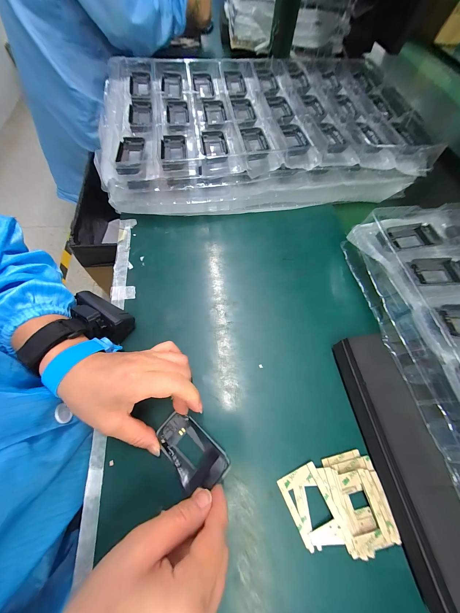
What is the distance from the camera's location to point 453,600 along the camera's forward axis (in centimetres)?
16.2

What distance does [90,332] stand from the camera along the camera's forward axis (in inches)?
9.74

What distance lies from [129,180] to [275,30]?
21.90 inches

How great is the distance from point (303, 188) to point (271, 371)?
0.301 meters

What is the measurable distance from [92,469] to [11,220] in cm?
28.7

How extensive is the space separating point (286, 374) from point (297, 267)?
0.158 m

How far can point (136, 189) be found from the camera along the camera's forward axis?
1.055 feet

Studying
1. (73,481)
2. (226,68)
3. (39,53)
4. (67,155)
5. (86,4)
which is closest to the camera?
(73,481)

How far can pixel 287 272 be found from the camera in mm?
332

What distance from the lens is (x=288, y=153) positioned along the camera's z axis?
33.1 cm

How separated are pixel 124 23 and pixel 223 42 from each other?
33.1cm

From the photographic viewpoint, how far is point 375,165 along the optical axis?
1.170ft

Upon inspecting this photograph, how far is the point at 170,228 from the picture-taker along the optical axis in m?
0.372

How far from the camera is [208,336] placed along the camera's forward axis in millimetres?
282

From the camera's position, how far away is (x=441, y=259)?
277 millimetres

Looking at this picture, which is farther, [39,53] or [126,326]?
[39,53]

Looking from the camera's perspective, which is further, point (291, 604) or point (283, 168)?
point (283, 168)

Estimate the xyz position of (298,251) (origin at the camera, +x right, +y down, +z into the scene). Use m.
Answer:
(0.105, -0.084, 0.350)

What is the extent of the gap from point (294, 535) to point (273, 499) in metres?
0.030

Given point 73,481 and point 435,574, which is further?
point 73,481

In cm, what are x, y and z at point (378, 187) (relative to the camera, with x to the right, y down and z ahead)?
(25.4, -20.4, 38.9)

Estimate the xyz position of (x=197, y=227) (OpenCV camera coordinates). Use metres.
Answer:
(-0.054, -0.130, 0.377)

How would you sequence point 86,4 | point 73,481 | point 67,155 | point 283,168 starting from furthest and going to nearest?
point 67,155
point 86,4
point 283,168
point 73,481
